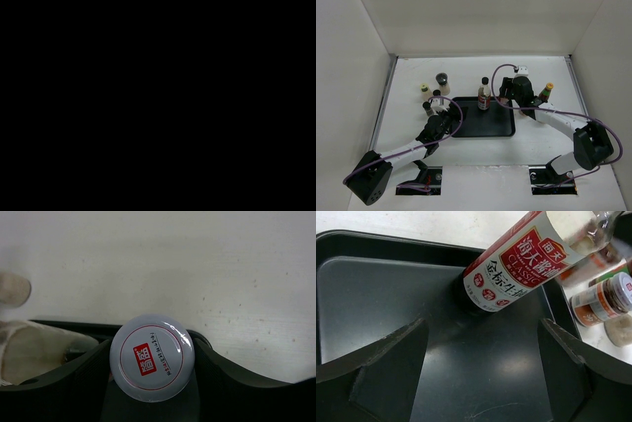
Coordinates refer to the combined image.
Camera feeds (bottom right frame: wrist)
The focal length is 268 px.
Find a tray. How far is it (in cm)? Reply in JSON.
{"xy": [379, 298], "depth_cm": 26.2}
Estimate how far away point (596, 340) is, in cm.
46.8
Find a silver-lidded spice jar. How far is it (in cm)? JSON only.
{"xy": [605, 299], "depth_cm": 40.9}
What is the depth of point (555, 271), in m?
0.24
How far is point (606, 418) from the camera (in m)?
0.06
